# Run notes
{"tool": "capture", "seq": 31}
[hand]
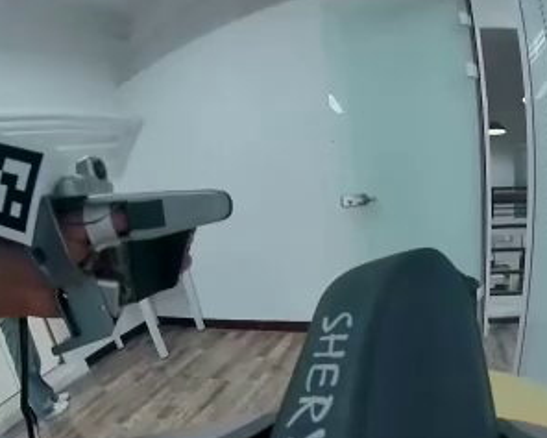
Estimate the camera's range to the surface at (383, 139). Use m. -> 1.64
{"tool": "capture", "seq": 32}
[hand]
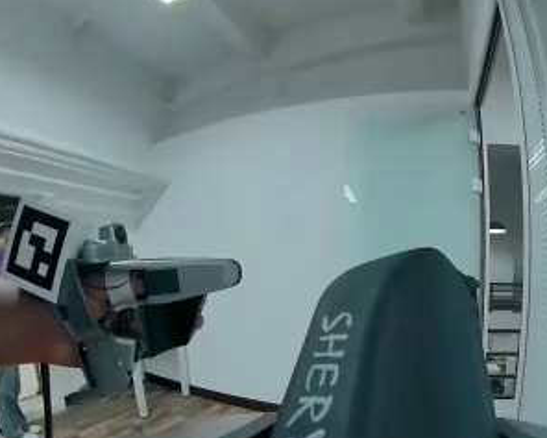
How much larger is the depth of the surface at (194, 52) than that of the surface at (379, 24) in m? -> 0.83
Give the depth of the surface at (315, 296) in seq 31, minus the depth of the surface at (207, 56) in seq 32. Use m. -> -0.93
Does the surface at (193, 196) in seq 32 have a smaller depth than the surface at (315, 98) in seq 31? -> No
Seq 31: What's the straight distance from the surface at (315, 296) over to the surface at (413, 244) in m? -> 0.84
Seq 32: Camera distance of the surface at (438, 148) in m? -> 1.61
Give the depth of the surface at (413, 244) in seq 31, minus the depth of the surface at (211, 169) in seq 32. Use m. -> -1.03
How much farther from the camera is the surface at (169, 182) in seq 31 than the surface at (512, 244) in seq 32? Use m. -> 1.18
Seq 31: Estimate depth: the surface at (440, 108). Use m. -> 1.43
